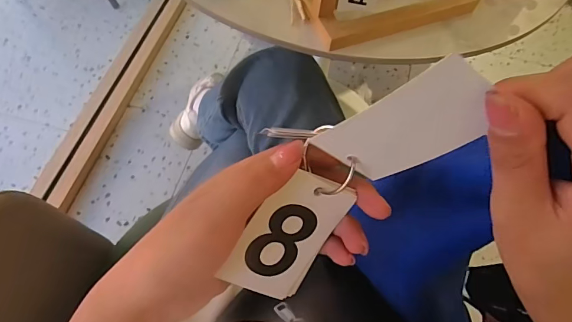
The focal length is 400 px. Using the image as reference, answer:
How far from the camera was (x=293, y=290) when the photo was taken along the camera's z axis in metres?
0.233

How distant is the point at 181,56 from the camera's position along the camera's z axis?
4.529 feet

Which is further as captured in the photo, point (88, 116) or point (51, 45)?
point (51, 45)

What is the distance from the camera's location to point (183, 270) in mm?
186

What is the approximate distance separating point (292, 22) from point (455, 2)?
0.194 m

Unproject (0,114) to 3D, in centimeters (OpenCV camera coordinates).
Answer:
(-87.5, -14.4, 124.2)

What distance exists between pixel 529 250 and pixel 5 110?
1467 millimetres

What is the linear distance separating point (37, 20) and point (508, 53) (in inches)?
66.91

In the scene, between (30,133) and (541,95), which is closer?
(541,95)

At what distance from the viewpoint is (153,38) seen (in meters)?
1.361

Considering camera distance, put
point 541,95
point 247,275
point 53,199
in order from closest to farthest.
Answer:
point 541,95 < point 247,275 < point 53,199

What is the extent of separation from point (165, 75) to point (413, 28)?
1028mm

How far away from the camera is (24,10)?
1458 mm

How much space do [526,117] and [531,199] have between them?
0.115 feet

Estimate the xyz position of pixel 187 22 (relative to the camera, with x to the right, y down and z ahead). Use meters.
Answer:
(-0.351, -0.494, 1.446)

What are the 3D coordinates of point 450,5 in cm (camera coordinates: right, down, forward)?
(19.0, -18.1, 46.9)

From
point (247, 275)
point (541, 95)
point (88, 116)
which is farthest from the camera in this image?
point (88, 116)

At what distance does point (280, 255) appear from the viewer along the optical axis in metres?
0.221

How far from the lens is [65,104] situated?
1.261m

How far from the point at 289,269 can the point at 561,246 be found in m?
0.129

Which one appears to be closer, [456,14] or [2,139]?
[456,14]

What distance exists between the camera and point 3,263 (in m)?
0.385

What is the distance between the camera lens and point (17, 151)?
1.177 metres
